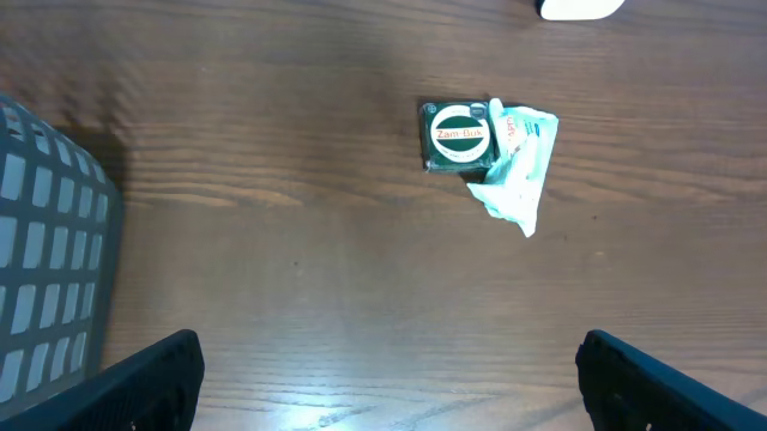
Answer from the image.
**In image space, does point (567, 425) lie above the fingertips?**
No.

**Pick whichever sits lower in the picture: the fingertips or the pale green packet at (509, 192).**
The fingertips are lower in the picture.

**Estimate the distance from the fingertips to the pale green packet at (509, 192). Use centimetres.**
Estimated at 28.0 centimetres.

